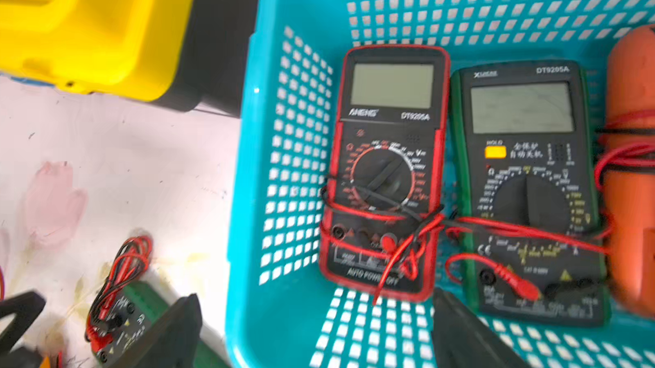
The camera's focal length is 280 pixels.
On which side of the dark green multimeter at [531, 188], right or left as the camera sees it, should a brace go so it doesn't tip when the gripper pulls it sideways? left
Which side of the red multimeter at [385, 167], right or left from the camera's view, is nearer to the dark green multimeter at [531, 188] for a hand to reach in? right
